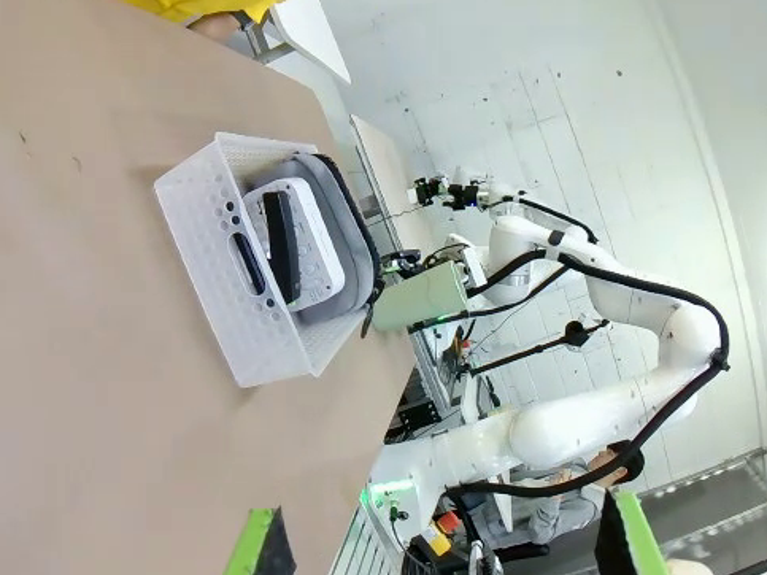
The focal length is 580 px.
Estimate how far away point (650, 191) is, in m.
3.266
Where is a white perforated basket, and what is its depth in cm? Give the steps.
Location: (267, 345)
Edge pixels: (224, 133), (294, 376)
Size in pixels = sqrt((294 - 224)**2 + (376 - 133)**2) = 253 px
Real size ~ 20.9 cm
Depth = focal length * real size / size in pixels = 580 * 20.9 / 253 = 47.9 cm
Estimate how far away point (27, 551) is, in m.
0.228
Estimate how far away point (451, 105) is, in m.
3.346
